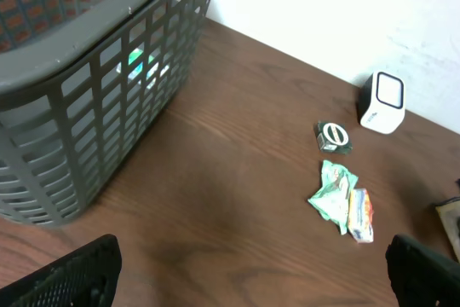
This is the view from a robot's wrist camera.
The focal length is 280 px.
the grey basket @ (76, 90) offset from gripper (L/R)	left: 4 in
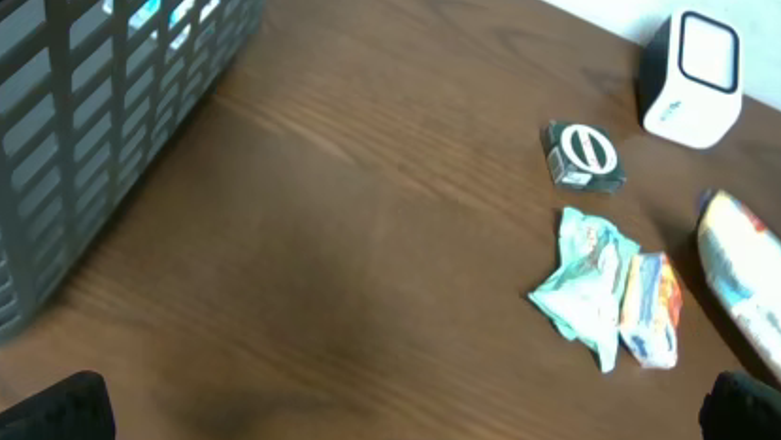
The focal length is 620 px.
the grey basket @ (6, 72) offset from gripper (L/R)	left: 5 in
